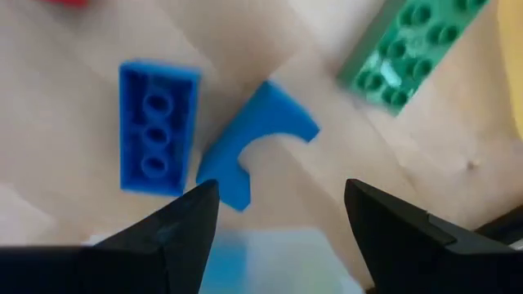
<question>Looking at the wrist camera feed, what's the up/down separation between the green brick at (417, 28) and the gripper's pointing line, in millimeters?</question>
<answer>Relative to where the jaws point in the wrist view, the green brick is 64 mm up.</answer>
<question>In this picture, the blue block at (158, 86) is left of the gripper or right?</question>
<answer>Measured against the claw, the blue block at (158, 86) lies left.</answer>
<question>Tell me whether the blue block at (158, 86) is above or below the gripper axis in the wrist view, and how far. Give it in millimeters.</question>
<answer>To line the gripper up with the blue block at (158, 86) in its own frame, it must move 40 mm up.</answer>
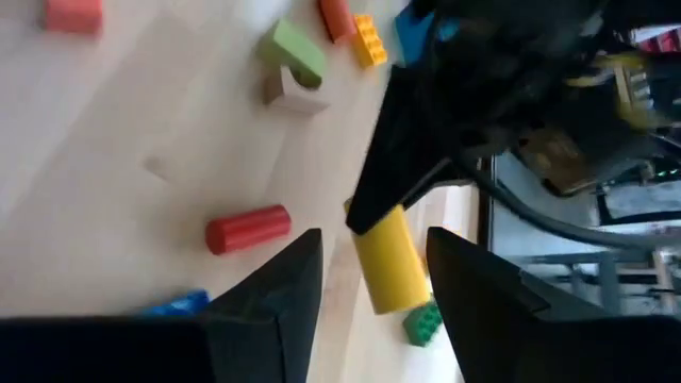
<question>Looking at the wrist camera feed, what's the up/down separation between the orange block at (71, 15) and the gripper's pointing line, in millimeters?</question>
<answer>Relative to where the jaws point in the wrist view, the orange block at (71, 15) is 84 mm up.</answer>
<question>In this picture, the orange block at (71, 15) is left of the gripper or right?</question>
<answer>Measured against the claw, the orange block at (71, 15) lies left.</answer>
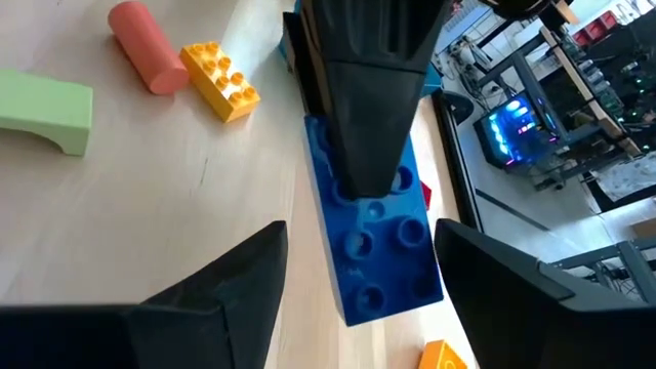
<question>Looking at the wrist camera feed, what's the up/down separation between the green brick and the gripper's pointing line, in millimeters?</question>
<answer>Relative to where the jaws point in the wrist view, the green brick is 34 mm up.</answer>
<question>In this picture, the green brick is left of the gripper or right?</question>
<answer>Measured against the claw, the green brick lies left.</answer>
